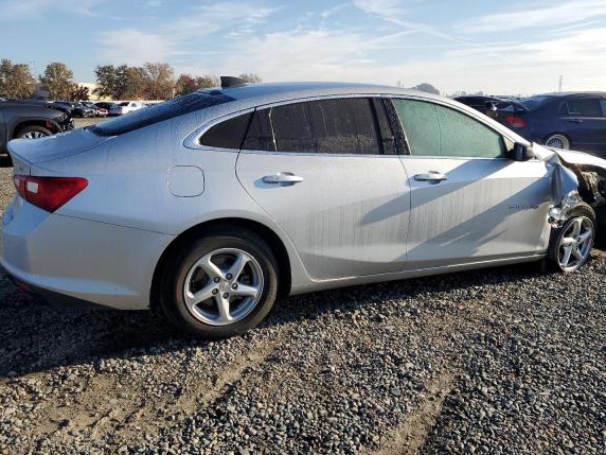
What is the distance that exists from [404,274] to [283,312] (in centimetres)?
92

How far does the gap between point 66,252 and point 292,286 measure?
54.4 inches

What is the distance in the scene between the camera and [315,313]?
3.87 m

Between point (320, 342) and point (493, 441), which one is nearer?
point (493, 441)

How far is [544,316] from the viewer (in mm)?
3794

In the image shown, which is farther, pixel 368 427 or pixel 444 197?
pixel 444 197

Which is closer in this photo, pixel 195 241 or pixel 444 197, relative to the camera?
pixel 195 241

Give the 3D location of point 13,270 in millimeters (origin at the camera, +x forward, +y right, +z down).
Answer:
(3176, -1680, 251)

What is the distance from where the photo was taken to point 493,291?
4282 mm

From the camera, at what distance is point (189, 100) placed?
149 inches

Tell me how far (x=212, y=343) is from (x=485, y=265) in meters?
2.23

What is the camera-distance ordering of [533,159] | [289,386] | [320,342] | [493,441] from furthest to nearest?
[533,159] → [320,342] → [289,386] → [493,441]

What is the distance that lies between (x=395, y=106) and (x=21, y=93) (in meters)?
87.6

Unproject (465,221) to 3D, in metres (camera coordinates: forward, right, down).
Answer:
(4.01, 1.21, -0.05)

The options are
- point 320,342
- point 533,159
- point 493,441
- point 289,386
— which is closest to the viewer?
point 493,441

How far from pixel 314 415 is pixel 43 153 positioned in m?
2.18

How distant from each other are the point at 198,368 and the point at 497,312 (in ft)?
7.02

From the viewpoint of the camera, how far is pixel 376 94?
151 inches

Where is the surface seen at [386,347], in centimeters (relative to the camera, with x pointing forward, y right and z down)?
(335, 51, 74)

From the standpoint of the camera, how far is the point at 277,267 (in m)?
3.49

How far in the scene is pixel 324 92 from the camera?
3.70 meters

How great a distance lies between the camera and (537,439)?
2494mm

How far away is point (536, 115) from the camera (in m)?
10.9
